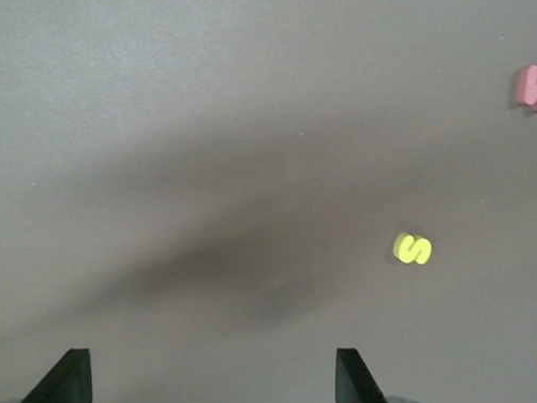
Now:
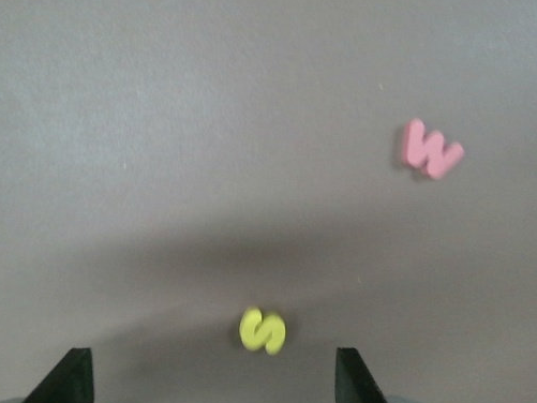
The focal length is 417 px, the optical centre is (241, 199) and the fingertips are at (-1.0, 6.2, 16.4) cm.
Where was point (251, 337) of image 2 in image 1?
[406, 253]
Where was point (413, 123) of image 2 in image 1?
[530, 69]
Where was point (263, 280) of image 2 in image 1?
[410, 210]
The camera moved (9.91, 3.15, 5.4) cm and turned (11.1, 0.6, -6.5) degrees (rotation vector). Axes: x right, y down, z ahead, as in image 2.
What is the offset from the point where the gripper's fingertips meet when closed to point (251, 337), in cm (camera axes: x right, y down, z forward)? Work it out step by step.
In image 1: (406, 253)
Lens distortion: small
Without the rotation = (406, 253) rotated by (-11.1, -0.6, 6.5) degrees = (397, 357)
Parallax in x = 397 - 251 = 146 px
Pixels from centre = 397 - 241 = 156 px
Depth = (focal length × move right - pixels from centre × move ahead) / parallax = (417 × 9.91 - 156 × 5.4) / 146 = (4132.47 - 842.4) / 146 = 3290.07 / 146 = 22.5 cm
Right of the camera = (x - centre x) × depth / focal length = (251 - 241) × 22.5 / 417 = 0.5 cm
Down from the camera = (y - centre y) × depth / focal length = (337 - 199) × 22.5 / 417 = 7.4 cm
From the fingertips = (right, down, depth) - fingertips = (0.5, 7.4, 22.5) - (-1.0, 6.2, 16.4) = (1.5, 1.2, 6.1) cm
Is that point where the fingertips would close? no
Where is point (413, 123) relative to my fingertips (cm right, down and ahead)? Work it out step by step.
In image 1: (530, 69)
Lens distortion: small
Without the rotation = (530, 69) rotated by (-11.1, -0.6, 6.5) degrees = (522, 185)
Parallax in x = 522 - 413 = 109 px
Pixels from centre = 522 - 241 = 281 px
Depth = (focal length × move right - pixels from centre × move ahead) / parallax = (417 × 9.91 - 281 × 5.4) / 109 = (4132.47 - 1517.4) / 109 = 2615.07 / 109 = 24.0 cm
Right of the camera = (x - centre x) × depth / focal length = (413 - 241) × 24.0 / 417 = 9.9 cm
Down from the camera = (y - centre y) × depth / focal length = (123 - 199) × 24.0 / 417 = -4.4 cm
From the fingertips = (right, down, depth) - fingertips = (9.9, -4.4, 24.0) - (-1.0, 6.2, 16.4) = (10.9, -10.6, 7.6) cm
Is that point where the fingertips would close? no
